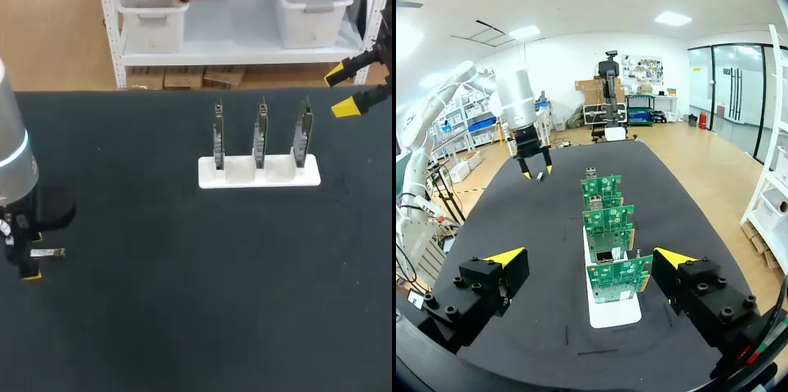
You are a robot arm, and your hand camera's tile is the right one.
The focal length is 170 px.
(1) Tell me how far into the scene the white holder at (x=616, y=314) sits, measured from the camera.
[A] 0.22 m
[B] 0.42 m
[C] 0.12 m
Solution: A
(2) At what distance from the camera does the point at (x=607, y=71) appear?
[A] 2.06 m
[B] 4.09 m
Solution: A
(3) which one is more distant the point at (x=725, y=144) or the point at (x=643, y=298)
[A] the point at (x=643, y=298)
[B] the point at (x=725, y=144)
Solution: B
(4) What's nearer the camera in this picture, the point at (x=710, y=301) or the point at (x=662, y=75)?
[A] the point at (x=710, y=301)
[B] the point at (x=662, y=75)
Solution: A
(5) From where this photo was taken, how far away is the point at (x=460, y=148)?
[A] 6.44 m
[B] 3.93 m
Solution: B
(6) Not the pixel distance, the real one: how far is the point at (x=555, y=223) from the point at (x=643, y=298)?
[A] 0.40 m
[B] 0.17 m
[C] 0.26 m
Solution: C
